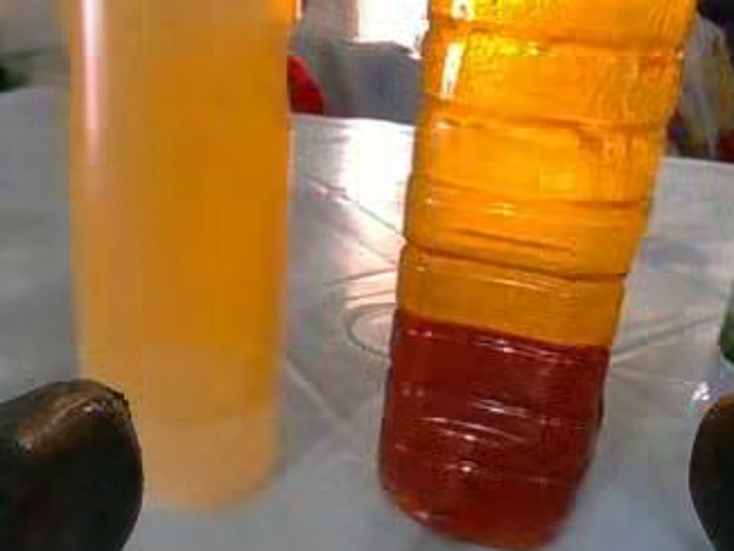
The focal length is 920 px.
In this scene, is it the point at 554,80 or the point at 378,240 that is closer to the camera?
the point at 554,80

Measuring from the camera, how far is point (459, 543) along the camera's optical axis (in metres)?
0.241

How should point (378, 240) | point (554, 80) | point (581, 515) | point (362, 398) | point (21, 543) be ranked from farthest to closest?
point (378, 240) → point (362, 398) → point (581, 515) → point (554, 80) → point (21, 543)

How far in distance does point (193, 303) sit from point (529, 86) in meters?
0.092

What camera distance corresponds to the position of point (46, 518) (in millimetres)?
72

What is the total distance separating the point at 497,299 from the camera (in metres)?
0.217

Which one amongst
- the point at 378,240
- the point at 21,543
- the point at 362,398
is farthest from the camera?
the point at 378,240

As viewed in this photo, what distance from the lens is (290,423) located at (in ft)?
0.947

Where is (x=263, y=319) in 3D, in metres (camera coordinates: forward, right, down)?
(0.237, -0.027, 0.012)

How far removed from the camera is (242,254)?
225 millimetres

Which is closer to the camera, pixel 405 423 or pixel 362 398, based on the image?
pixel 405 423

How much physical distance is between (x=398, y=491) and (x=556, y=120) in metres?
0.105

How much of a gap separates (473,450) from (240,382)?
0.062 meters

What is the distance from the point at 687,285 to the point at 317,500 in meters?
0.260

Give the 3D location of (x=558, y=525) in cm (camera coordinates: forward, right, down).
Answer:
(24.0, 5.1, 6.7)

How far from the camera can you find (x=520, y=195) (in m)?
0.209

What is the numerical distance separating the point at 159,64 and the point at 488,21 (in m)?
0.070

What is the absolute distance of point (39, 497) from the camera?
0.235ft

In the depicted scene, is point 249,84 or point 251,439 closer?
point 249,84

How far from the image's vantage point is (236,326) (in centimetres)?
23.1

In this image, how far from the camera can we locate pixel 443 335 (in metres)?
0.223

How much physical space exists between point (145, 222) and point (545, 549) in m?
0.134

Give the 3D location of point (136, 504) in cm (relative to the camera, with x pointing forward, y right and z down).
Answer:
(10.0, -2.6, 2.6)
